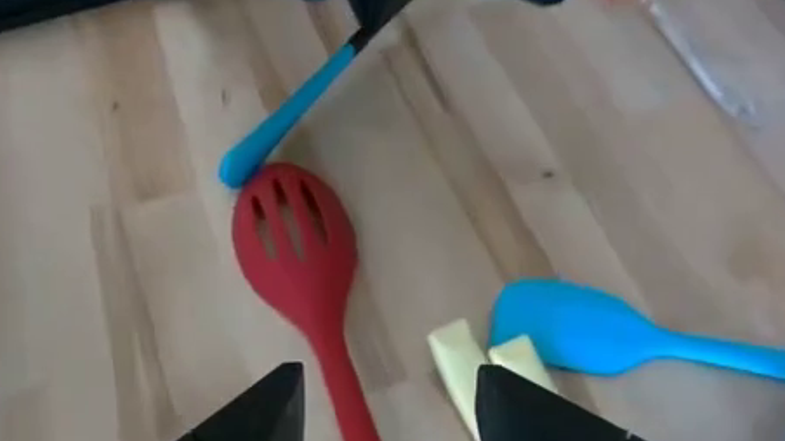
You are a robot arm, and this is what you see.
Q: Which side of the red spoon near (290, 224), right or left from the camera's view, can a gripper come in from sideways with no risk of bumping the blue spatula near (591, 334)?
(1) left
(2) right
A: 1
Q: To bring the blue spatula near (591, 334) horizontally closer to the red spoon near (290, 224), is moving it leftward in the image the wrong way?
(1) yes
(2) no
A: 2
